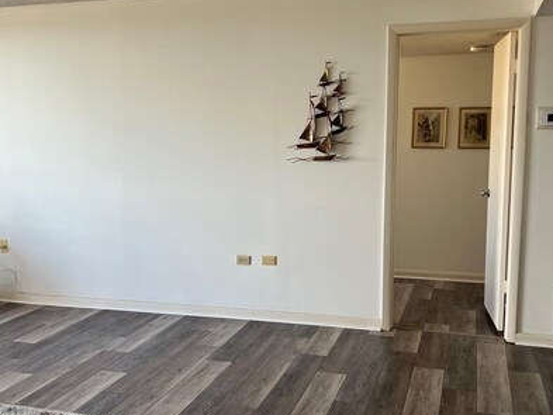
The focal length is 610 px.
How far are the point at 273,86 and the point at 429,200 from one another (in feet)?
8.52

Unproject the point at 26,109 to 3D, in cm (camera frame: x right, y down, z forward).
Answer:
(-212, -83, 510)

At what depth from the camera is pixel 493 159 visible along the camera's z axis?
486 cm

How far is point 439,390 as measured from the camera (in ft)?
11.1

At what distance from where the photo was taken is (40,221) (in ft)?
17.0

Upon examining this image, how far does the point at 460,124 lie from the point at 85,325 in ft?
13.5

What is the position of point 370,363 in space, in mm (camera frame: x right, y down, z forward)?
(586, 976, 3798)

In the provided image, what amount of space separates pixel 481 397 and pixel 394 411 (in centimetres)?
54

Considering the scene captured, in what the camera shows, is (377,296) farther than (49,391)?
Yes

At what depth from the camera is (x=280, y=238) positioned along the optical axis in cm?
466

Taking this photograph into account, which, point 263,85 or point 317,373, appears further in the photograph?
point 263,85

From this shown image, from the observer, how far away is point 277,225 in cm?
466

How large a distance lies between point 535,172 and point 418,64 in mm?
2547

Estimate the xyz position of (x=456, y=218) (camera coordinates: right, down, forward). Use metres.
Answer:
(1.85, 0.12, 6.37)

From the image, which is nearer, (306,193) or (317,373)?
(317,373)

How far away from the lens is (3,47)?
5.09 metres

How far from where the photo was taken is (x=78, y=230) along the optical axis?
509cm

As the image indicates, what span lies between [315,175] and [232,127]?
0.74 meters

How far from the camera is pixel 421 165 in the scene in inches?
254

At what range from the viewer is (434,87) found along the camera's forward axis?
6341 millimetres

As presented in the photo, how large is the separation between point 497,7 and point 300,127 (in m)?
1.52

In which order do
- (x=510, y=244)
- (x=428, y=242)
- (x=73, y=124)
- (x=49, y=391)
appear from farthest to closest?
(x=428, y=242) > (x=73, y=124) > (x=510, y=244) > (x=49, y=391)

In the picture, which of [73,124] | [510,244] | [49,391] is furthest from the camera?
[73,124]
